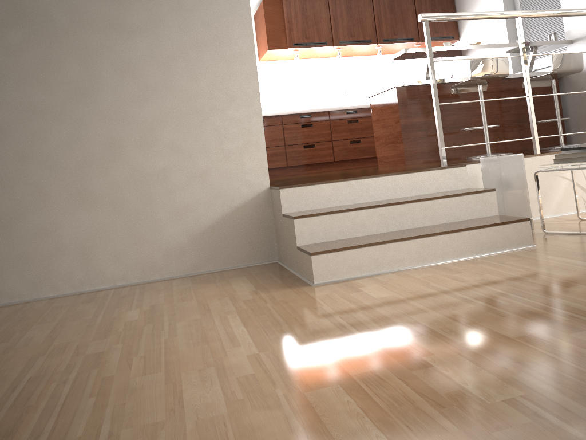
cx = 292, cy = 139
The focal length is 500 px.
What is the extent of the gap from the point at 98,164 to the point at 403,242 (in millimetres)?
1711

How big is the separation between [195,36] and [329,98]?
164 inches

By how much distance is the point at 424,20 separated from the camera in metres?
3.43

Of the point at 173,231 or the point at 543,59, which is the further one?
the point at 543,59

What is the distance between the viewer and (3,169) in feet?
8.84

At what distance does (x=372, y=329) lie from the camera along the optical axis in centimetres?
163

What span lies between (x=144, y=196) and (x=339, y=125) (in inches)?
150

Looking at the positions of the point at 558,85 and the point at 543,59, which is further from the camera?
the point at 543,59

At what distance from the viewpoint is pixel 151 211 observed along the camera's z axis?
9.41ft

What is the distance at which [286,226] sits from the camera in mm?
2733

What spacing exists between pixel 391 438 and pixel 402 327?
2.11ft

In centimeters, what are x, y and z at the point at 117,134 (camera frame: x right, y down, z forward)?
(-100, -3, 285)

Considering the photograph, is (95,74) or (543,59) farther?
(543,59)

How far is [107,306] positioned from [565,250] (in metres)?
2.21

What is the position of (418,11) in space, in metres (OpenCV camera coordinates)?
(1.69, -1.73, 6.78)

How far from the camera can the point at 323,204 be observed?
287cm

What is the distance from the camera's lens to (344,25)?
6.49 m

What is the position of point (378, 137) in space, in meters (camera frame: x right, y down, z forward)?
(0.89, -0.02, 5.22)

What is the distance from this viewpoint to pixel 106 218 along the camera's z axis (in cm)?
280

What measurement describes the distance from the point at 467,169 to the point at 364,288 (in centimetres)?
159

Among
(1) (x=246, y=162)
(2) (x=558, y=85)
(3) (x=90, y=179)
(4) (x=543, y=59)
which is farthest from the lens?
(4) (x=543, y=59)

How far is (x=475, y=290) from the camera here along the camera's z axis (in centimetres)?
194

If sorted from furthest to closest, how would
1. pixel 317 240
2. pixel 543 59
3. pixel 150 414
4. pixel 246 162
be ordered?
pixel 543 59 → pixel 246 162 → pixel 317 240 → pixel 150 414
